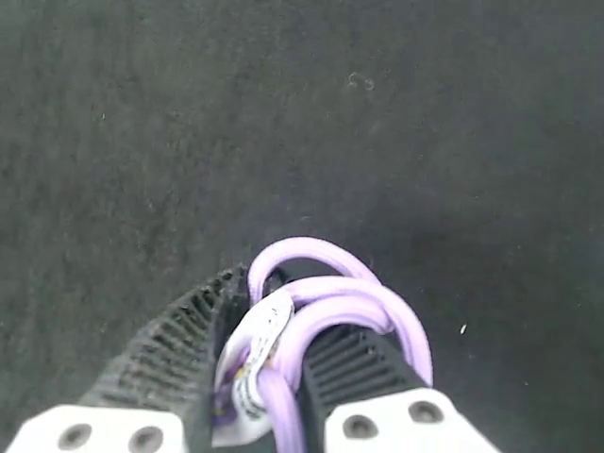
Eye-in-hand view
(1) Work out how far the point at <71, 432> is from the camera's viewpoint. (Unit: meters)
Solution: About 0.072 m
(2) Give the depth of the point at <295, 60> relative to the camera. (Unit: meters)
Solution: About 0.180 m
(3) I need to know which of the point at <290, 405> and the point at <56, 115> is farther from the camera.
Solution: The point at <56, 115>
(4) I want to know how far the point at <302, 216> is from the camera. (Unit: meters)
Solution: About 0.176 m
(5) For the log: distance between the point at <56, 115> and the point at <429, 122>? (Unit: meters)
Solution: About 0.157 m
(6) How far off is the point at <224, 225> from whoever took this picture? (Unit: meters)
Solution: About 0.177 m
